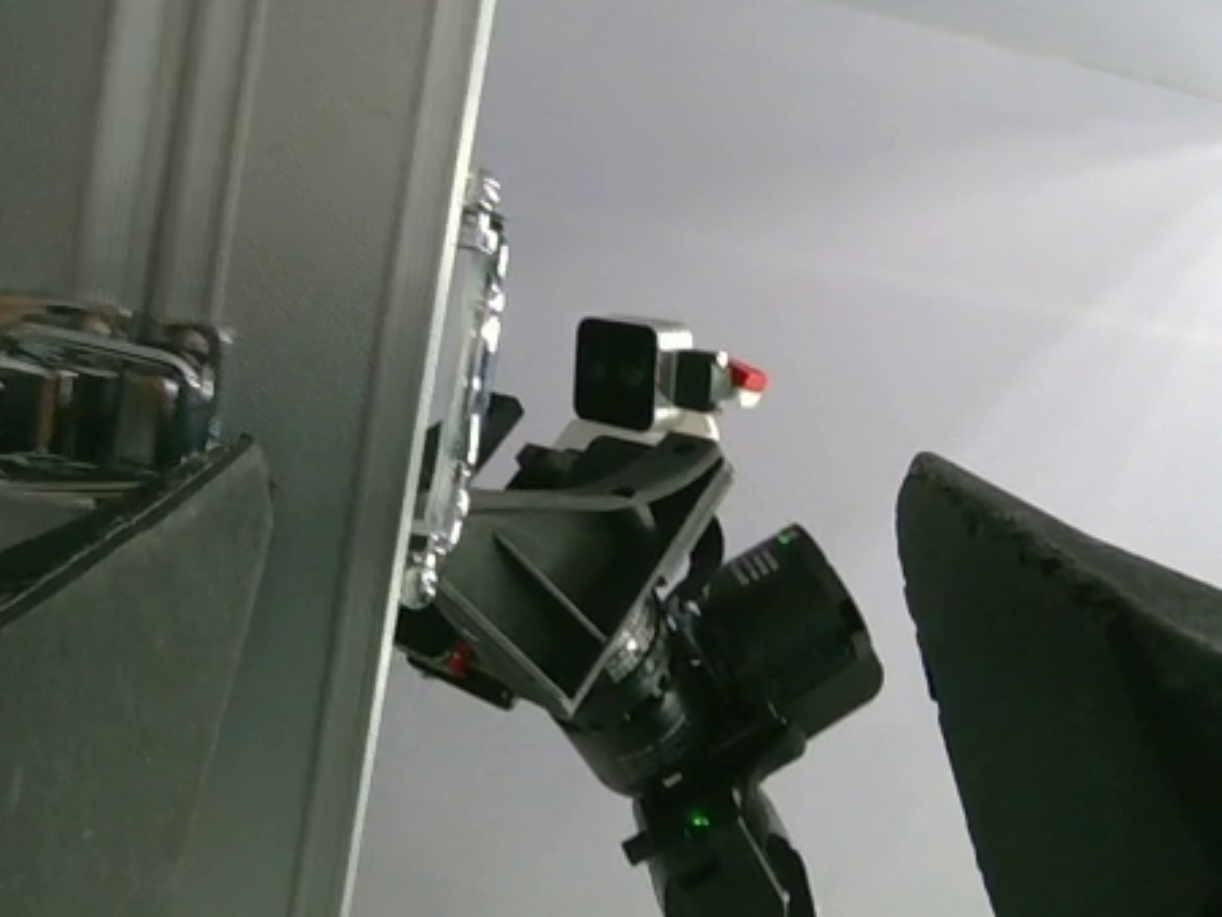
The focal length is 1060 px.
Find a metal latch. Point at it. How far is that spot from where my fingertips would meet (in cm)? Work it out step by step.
Where the fingertips would meet: at (575, 475), depth ≈ 14.9 cm
Metal latch: at (71, 401), depth ≈ 14.4 cm
Ahead = object depth − fingertip depth = 14.4 − 14.9 = -0.5 cm
Right of the fingertips ≈ -6.9 cm
Down from the fingertips ≈ -1.1 cm
Total distance = √(ahead² + right² + down²) = √((-0.5)² + (-6.9)² + (-1.1)²) = 7.0 cm
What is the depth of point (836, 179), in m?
0.894
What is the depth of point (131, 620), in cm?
10.7
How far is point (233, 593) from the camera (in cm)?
13.7
